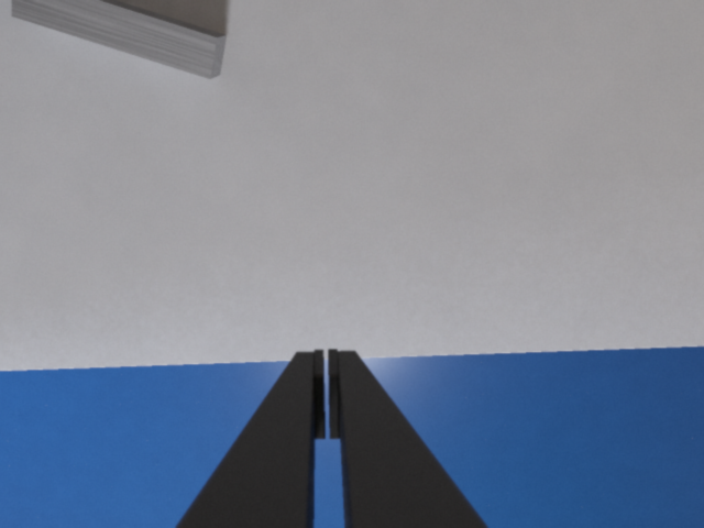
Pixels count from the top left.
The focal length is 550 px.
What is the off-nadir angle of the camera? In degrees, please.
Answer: 28
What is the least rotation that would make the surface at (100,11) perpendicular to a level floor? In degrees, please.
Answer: 90
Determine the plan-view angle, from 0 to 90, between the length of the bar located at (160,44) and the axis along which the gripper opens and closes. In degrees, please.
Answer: 16
